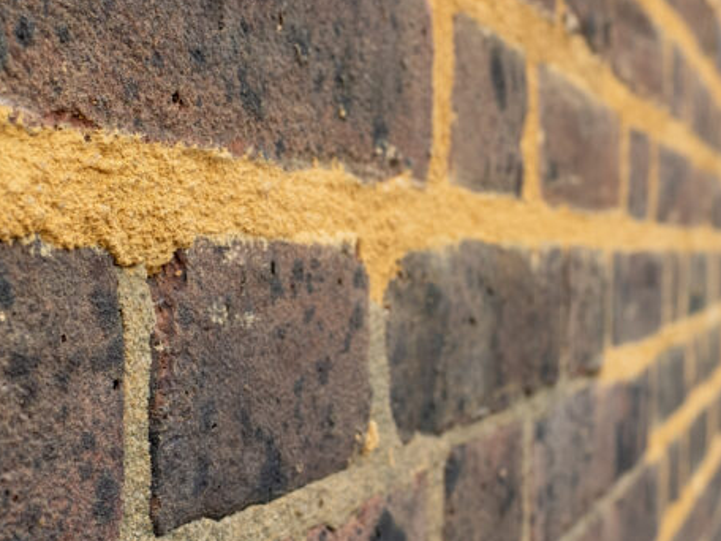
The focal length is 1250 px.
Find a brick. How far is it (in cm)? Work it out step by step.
Position in the image: (253, 374)
Endpoints: (201, 516), (302, 247)
Apparent size = √((302 - 201)² + (516 - 247)²) = 287 px
Physical size ≈ 7.0 cm
Depth = focal length · physical size / apparent size = 1250 · 7.0 / 287 = 30.5 cm
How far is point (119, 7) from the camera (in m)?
0.293
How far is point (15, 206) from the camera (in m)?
0.288
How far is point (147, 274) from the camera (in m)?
0.296
